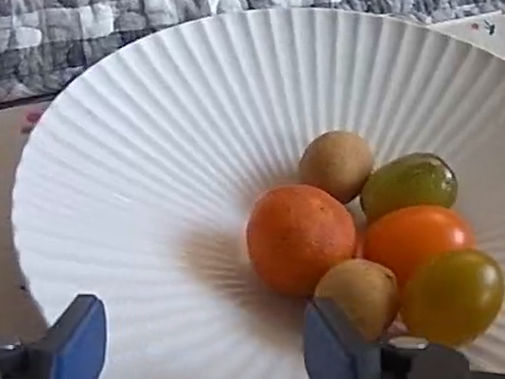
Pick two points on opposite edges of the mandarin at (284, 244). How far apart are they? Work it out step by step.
Physical size ≈ 3.6 cm
Edges: (253, 271), (338, 200)
Size in pixels = √((338 - 253)² + (271 - 200)²) = 111 px
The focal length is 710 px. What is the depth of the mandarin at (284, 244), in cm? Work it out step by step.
Distance from the camera = focal length · physical size / size in pixels = 710 · 3.6 / 111 = 23.0 cm
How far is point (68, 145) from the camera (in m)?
0.24
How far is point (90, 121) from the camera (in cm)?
25.7
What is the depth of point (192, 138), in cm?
27.2
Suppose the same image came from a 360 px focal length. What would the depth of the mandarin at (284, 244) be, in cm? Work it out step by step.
Distance from the camera = focal length · physical size / size in pixels = 360 · 3.6 / 111 = 11.7 cm
